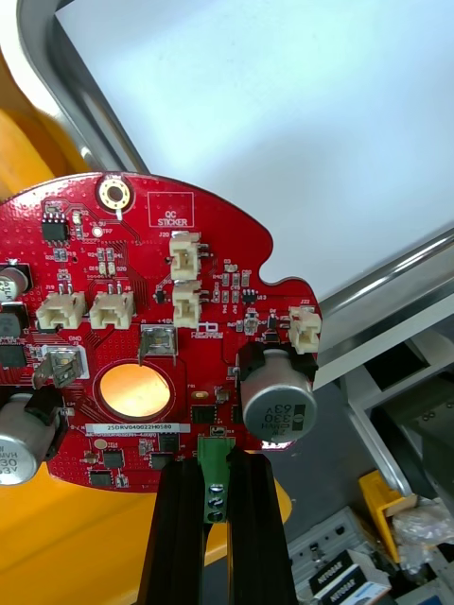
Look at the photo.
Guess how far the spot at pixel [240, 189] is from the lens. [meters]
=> Looks like 0.22 meters.
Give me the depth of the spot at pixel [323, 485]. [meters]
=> 1.60 meters or so.
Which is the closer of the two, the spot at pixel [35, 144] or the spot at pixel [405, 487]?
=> Closer: the spot at pixel [35, 144]
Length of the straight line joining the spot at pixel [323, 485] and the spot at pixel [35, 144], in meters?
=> approx 1.80 meters
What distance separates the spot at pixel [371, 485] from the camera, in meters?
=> Around 1.59 meters.
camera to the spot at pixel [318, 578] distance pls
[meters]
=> That's 1.67 meters.
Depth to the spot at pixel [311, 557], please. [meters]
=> 1.72 meters or so.
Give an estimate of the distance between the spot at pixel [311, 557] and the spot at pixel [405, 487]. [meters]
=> Best guess: 1.55 meters.
